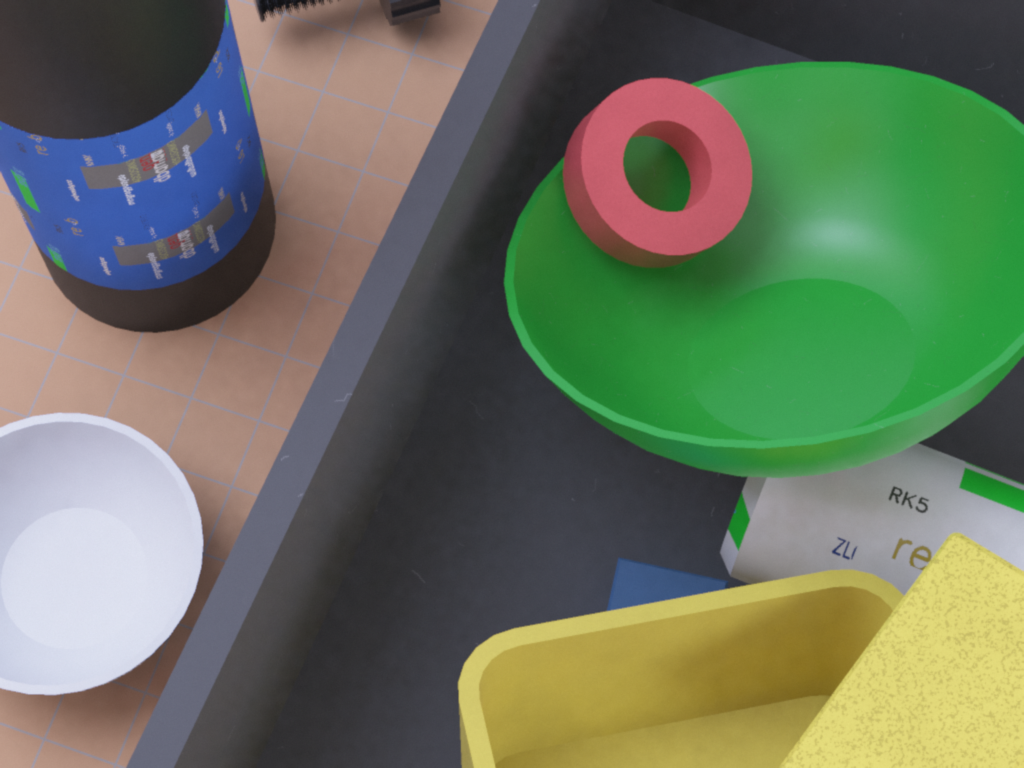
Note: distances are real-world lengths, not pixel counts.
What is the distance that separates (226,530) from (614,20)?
0.811ft

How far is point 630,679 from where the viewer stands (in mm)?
726

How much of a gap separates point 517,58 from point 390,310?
101mm

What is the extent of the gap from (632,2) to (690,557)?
0.22 meters

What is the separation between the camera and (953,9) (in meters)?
0.80

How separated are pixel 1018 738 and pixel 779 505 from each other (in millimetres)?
123

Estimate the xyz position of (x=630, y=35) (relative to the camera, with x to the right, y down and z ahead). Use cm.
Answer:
(4.5, -13.4, 87.2)

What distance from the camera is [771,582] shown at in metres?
0.71

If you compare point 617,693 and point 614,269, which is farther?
point 614,269

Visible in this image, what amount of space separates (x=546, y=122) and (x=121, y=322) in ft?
0.56

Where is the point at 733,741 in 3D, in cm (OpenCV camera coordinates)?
(7.3, 11.8, 75.1)

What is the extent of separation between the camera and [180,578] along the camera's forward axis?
0.78m

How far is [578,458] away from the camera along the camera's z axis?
2.663 ft

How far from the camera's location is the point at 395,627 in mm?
790

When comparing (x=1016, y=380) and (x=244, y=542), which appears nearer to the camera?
(x=244, y=542)

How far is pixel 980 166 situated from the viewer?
0.76 m

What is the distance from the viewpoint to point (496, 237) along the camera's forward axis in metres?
0.83

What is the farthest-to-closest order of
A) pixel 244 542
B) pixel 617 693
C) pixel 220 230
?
pixel 220 230 → pixel 617 693 → pixel 244 542

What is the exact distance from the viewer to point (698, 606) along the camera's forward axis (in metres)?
0.70

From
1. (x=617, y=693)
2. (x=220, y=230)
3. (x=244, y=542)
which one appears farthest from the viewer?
(x=220, y=230)

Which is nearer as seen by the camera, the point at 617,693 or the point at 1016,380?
the point at 617,693

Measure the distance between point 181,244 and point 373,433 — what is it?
94 mm

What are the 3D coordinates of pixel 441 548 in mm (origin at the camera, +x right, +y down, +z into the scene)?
(-25, 58, 800)
